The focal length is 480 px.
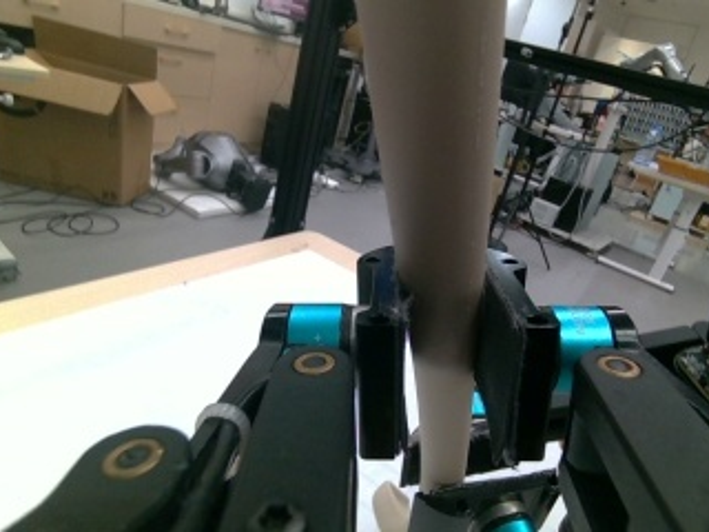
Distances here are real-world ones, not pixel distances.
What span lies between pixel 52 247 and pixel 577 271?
262.2 centimetres

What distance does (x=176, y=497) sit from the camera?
0.053 meters

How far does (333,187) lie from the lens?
319.0 cm

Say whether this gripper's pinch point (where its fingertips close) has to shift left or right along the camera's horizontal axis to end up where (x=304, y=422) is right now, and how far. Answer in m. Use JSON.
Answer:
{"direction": "left", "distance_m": 0.024}

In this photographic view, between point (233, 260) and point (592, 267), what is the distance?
2897 mm

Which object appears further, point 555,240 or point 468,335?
point 555,240

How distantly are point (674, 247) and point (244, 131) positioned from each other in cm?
286.3

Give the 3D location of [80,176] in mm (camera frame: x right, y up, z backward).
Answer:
(-1150, 379, -2112)

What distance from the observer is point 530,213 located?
332.8cm

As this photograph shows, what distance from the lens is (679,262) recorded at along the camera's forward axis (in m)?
3.628

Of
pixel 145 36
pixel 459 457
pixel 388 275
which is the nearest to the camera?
pixel 388 275

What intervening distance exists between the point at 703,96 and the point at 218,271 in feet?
2.964

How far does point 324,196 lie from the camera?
2.987m

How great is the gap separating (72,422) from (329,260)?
371 millimetres

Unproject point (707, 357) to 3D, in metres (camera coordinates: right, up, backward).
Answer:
(0.116, -0.030, -0.148)

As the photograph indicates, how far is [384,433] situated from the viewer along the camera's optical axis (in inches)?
3.21

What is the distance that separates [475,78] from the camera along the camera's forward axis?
2.49 inches

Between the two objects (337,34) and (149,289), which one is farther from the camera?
(337,34)

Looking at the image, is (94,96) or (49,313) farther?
(94,96)

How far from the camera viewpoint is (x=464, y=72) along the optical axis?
6.2 cm

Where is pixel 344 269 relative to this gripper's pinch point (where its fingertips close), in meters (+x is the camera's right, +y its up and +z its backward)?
(-0.030, 0.003, -0.525)

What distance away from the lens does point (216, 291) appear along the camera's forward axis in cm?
51.4

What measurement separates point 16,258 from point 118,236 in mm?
353

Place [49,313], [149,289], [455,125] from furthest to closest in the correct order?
1. [149,289]
2. [49,313]
3. [455,125]

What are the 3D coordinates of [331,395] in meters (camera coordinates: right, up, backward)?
(-0.003, -0.017, -0.064)

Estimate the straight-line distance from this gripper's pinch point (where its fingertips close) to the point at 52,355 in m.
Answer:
0.368

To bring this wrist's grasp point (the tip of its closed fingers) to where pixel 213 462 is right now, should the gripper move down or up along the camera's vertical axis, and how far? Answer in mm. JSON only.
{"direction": "down", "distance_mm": 17}
